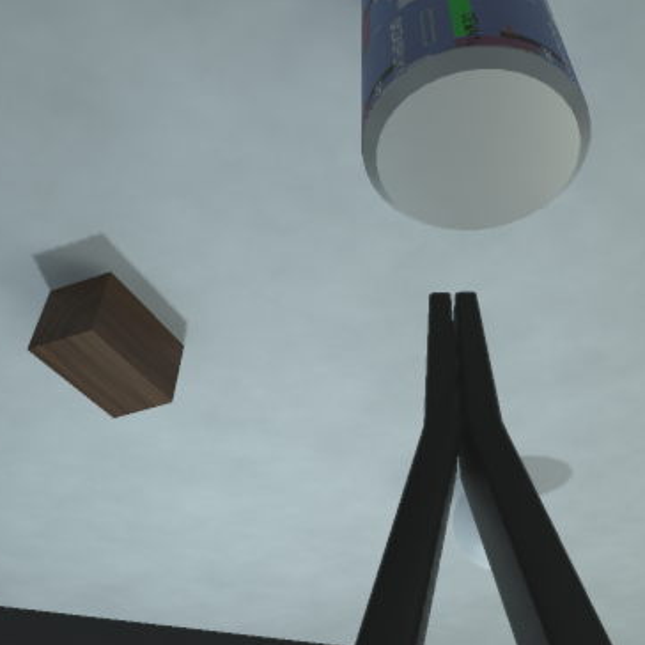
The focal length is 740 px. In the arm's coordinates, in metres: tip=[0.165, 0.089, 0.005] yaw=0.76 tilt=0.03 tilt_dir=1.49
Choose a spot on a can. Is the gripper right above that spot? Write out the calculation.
Can: pixel (463, 68)
Where the gripper would land: (426, 112)
Gap right in the picture: about 0.010 m
Gap up in the picture: about 0.013 m
Picture right, in the arm's axes = (cos(yaw), sin(yaw)) = (cos(0.76), sin(0.76)) = (0.725, 0.689)
Picture up, in the arm's axes = (-sin(yaw), cos(yaw)) = (-0.689, 0.725)
Move = gap right * picture right + gap up * picture up = 0.010 * (0.725, 0.689) + 0.013 * (-0.689, 0.725) = (-0.002, 0.016) m
Goal = tip + move = (0.165, 0.089) + (-0.002, 0.016) = (0.163, 0.105) m
Distance to move = sqrt((-0.002)^2 + 0.016^2) = 0.016 m
Lined up (within 0.02 m)? 0.016 < 0.02, so yes
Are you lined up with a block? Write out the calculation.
Block: pixel (108, 346)
Where the gripper would land: (426, 112)
Gap right in the picture: about -0.158 m
Gap up in the picture: about -0.201 m
Picture right, in the arm's axes = (cos(yaw), sin(yaw)) = (cos(0.76), sin(0.76)) = (0.725, 0.689)
Picture up, in the arm's axes = (-sin(yaw), cos(yaw)) = (-0.689, 0.725)
Move = gap right * picture right + gap up * picture up = -0.158 * (0.725, 0.689) + (-0.201) * (-0.689, 0.725) = (0.024, -0.255) m
Goal = tip + move = (0.165, 0.089) + (0.024, -0.255) = (0.189, -0.166) m
Distance to move = sqrt(0.024^2 + (-0.255)^2) = 0.256 m
Lined up (within 0.02 m)? 0.256 >= 0.02, so no
